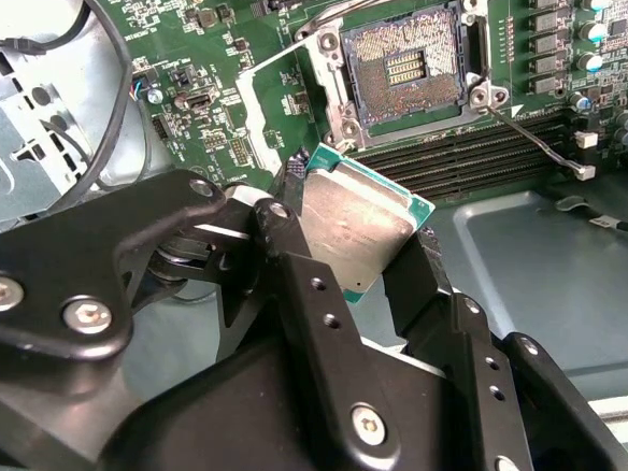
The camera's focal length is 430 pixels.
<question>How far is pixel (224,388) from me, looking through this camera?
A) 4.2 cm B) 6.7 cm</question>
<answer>B)</answer>
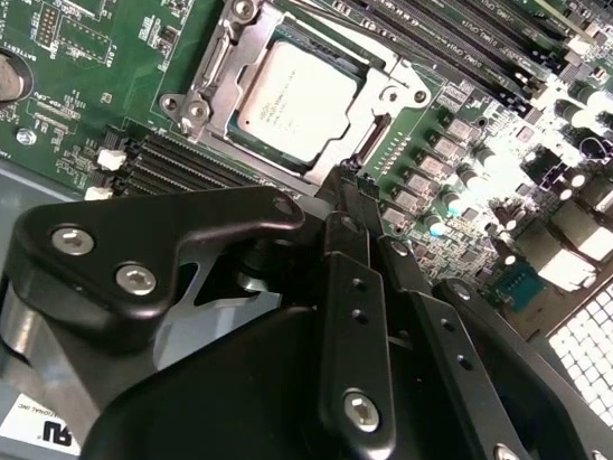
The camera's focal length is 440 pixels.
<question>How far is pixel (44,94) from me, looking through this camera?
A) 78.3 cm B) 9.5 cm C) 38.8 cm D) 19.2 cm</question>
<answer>D)</answer>
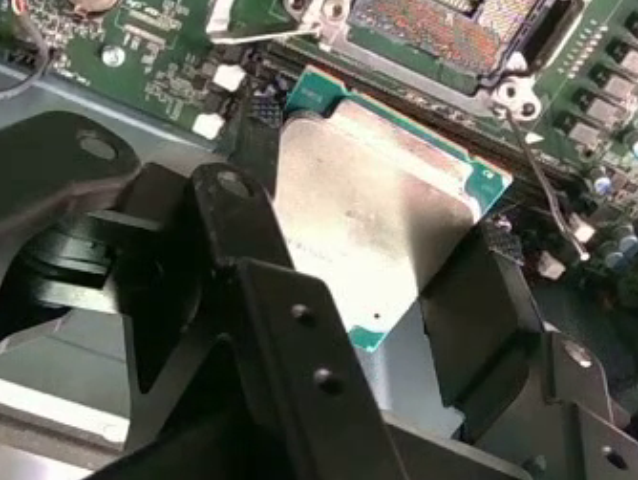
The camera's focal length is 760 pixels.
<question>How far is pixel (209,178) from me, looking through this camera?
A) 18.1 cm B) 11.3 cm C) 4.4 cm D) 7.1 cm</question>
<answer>B)</answer>
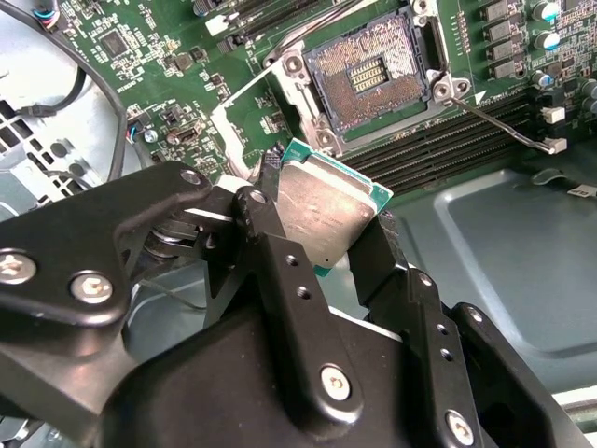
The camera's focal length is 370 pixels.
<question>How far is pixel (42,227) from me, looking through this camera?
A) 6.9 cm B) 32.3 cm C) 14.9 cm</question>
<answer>A)</answer>
